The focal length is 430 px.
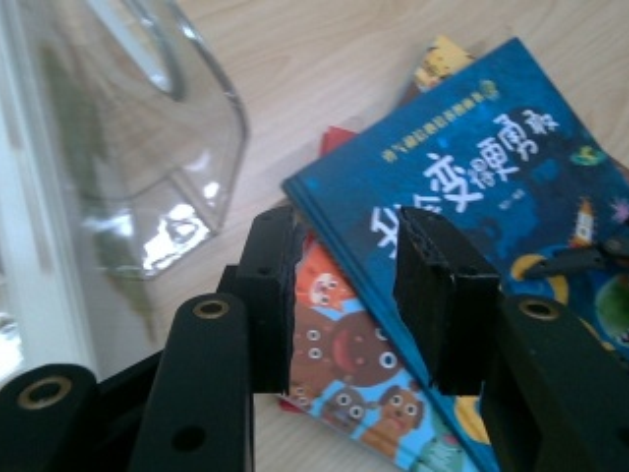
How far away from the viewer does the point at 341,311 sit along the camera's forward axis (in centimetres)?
24.3

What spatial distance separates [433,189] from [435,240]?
0.189 m

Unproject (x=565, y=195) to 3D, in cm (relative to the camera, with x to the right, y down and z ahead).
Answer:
(17.1, -2.8, 29.4)

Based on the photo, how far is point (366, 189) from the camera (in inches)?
10.06

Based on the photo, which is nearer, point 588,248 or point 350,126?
point 588,248

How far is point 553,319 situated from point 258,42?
27.8 centimetres

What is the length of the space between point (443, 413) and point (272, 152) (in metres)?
0.187

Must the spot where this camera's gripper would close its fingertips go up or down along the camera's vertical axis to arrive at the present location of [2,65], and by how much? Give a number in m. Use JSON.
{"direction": "up", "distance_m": 0.049}

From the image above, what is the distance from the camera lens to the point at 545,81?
314mm

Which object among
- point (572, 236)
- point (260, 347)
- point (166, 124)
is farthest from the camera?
point (572, 236)

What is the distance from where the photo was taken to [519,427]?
0.069 metres

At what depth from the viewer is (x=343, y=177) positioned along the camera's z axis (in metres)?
0.254

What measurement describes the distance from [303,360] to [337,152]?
4.80 inches

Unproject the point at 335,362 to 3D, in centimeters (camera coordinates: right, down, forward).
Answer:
(1.1, 7.0, 23.6)

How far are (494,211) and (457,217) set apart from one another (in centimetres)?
2.8

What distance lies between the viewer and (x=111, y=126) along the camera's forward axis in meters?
0.253

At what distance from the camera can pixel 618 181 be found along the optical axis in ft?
1.017

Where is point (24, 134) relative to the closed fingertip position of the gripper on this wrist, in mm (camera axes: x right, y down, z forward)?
(-85, -29, 1)

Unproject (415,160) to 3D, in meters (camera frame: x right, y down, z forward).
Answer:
(0.063, -0.047, 0.269)

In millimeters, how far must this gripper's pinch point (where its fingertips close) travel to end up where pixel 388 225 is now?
147

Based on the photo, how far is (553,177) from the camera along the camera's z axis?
0.295 m

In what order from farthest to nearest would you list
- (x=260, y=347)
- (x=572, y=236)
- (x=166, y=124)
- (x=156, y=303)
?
(x=572, y=236) → (x=166, y=124) → (x=156, y=303) → (x=260, y=347)

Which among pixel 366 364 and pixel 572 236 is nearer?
pixel 366 364

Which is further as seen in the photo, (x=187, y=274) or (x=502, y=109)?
(x=502, y=109)

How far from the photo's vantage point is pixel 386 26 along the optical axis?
32.3 cm

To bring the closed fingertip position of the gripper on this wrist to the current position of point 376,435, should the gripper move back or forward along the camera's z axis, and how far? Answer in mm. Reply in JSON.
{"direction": "forward", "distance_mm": 121}

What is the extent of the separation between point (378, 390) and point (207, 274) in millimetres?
118
